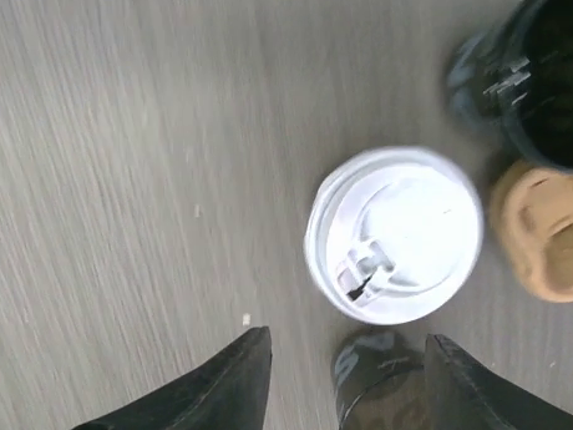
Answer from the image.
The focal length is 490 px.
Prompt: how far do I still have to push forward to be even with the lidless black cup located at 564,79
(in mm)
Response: 197 millimeters

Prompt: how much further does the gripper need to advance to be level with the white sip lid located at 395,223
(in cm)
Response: 9.2 centimeters

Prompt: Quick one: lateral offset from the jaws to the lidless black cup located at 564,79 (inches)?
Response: right by 5.0 inches

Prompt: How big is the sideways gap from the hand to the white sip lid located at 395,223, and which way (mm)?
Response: right by 22 millimeters

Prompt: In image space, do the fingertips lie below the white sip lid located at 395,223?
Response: yes

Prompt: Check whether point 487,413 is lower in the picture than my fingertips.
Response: yes

